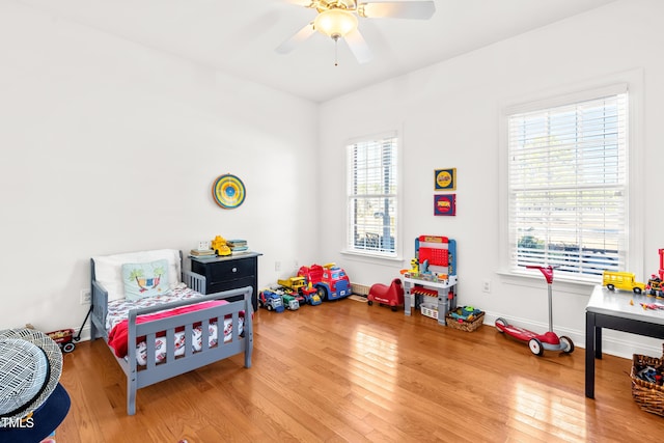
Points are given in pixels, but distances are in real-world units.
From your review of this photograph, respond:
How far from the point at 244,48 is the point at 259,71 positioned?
1.80 ft

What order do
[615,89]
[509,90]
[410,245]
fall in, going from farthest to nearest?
1. [410,245]
2. [509,90]
3. [615,89]

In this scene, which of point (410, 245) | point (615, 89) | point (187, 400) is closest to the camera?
point (187, 400)

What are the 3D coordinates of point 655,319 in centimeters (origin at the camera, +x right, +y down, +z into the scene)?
(190, 57, 192)

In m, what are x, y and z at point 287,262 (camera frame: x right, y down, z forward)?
(-0.64, 0.61, 4.78)

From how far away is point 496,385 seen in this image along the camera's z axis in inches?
91.1

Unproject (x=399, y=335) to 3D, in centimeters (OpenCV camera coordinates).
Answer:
(67, 112, 321)

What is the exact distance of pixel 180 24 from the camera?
2.99m

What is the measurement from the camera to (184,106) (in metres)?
3.69

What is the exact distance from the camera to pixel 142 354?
208 cm

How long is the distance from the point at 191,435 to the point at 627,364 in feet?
10.5

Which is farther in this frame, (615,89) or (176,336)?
(615,89)

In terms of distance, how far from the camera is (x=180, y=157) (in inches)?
145

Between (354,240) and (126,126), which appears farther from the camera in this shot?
(354,240)

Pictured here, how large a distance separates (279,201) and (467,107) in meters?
2.67

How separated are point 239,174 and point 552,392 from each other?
12.4 feet

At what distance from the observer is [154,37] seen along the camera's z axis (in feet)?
10.6

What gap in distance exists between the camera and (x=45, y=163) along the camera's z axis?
2.85 metres

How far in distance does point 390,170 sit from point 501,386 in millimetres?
2809

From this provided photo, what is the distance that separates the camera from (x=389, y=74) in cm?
408

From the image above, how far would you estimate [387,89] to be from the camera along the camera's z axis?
4.27m

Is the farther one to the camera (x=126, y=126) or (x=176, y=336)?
(x=126, y=126)

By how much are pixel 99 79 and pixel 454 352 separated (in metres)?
4.12
